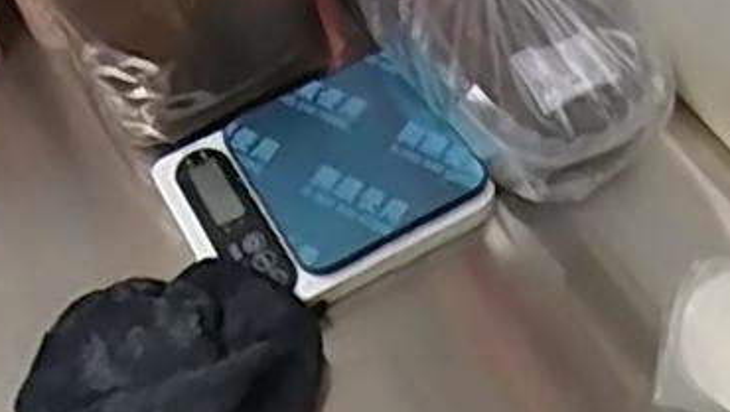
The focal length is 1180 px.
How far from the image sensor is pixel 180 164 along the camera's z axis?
2.409 feet

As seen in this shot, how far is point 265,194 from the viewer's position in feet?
2.323

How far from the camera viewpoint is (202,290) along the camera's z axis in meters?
0.675

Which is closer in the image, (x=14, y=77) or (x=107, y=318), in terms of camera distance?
(x=107, y=318)

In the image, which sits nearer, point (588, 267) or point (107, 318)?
point (107, 318)

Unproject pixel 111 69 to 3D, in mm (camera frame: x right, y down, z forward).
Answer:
(-146, -79, 695)

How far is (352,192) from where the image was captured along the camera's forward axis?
0.698 metres

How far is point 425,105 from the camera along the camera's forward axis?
70.8 cm

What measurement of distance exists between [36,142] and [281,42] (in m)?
0.207

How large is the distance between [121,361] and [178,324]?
3.6 cm

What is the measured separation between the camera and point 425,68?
2.268 feet

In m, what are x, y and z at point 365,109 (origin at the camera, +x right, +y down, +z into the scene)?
(0.001, -0.060, 0.732)

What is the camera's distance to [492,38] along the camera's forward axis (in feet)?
2.261

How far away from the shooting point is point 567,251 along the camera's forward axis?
2.465ft

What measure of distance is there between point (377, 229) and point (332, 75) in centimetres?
11.2

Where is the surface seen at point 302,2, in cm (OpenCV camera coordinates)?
(-3.8, -12.6, 73.7)

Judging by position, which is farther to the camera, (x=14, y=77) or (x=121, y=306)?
(x=14, y=77)

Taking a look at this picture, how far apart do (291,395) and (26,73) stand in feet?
1.027

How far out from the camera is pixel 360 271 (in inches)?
27.13

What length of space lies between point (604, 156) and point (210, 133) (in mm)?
247

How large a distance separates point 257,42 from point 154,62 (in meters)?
0.065
